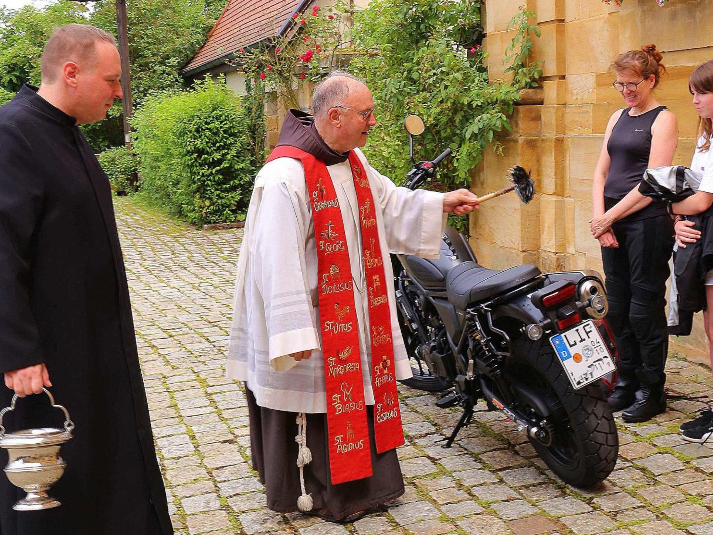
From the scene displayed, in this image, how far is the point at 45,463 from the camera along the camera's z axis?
121 inches

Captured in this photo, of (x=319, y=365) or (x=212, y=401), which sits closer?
(x=319, y=365)

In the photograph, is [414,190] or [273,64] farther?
[273,64]

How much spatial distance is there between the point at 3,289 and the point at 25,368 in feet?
0.88

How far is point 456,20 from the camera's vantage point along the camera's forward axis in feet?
28.4

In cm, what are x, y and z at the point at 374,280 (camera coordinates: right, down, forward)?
(9, 6, 424)

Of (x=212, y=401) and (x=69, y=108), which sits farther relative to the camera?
(x=212, y=401)

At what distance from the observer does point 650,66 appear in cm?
506

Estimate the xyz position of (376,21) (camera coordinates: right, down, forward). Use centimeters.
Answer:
(20, -241, 911)

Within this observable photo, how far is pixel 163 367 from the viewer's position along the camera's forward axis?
270 inches

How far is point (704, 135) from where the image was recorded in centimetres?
478

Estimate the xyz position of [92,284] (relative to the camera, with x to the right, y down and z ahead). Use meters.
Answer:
(-0.95, 0.06, 3.38)

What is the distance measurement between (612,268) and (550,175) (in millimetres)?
2279

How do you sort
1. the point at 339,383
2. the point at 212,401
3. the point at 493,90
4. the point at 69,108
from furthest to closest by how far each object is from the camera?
the point at 493,90
the point at 212,401
the point at 339,383
the point at 69,108

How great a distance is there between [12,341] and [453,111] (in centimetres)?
563

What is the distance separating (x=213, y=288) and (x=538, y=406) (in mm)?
6051

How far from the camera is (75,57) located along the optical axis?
3.30m

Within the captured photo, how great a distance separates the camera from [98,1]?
2257cm

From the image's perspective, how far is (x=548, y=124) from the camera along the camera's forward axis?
7529mm

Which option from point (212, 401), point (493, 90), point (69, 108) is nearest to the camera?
point (69, 108)

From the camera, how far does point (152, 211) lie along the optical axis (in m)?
16.9

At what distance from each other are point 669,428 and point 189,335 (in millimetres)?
4203

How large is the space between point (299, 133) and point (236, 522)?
5.82ft
